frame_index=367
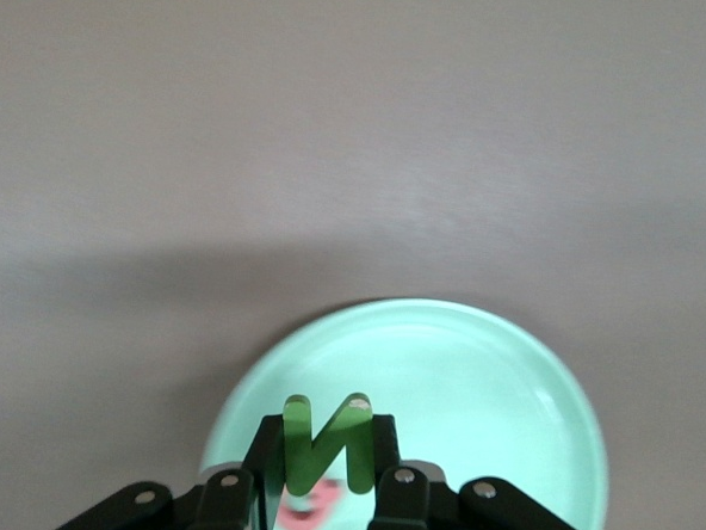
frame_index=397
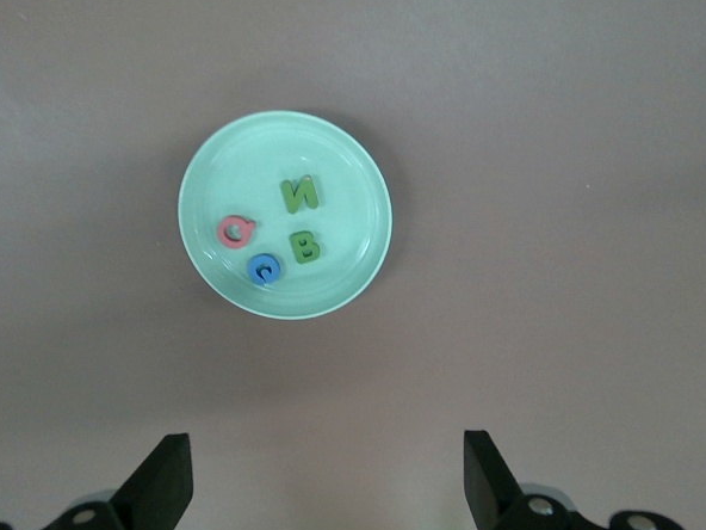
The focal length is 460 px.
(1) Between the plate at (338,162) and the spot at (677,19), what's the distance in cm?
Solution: 31.7 cm
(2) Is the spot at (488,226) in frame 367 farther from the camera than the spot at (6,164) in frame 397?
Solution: No
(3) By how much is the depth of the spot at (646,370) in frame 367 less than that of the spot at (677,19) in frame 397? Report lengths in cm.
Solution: 14.0 cm
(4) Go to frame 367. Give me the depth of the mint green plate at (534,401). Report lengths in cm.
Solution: 24.0 cm
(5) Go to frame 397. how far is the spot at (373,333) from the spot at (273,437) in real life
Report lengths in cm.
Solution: 18.0 cm
